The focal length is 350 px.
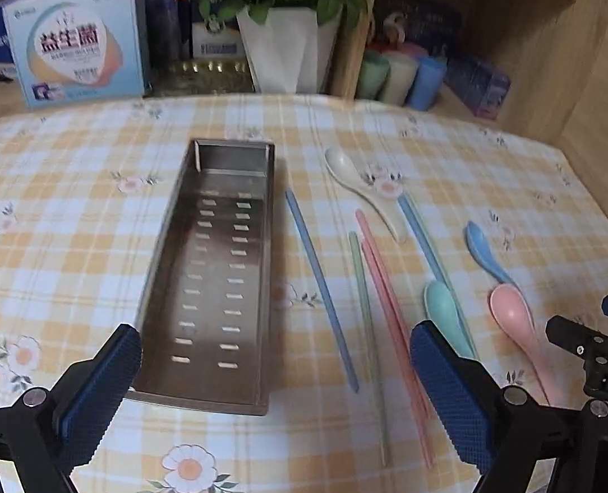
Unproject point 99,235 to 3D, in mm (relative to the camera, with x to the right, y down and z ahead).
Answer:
(-208, -10, 310)

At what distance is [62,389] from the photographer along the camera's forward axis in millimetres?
67

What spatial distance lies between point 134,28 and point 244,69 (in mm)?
258

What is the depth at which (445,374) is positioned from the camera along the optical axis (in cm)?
9.1

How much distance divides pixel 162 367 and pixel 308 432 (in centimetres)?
12.2

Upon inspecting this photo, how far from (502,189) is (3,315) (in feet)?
2.161

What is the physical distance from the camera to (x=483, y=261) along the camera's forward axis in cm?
35.4

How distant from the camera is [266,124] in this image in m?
0.474

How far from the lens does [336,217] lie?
37.4cm

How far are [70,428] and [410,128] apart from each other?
1.887 ft

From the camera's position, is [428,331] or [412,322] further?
[412,322]

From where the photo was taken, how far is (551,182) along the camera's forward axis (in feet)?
1.724

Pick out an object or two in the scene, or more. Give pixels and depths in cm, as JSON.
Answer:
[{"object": "perforated steel tray", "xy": [215, 280], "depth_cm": 30.1}, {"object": "blue-and-white box", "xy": [79, 45], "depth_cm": 43.5}]

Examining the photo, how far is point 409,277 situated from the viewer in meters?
0.336

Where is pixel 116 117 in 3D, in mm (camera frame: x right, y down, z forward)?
(-285, -196, 447)

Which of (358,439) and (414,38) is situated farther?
(414,38)

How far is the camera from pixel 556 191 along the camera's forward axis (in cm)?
51.2

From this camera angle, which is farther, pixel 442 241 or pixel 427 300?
pixel 442 241
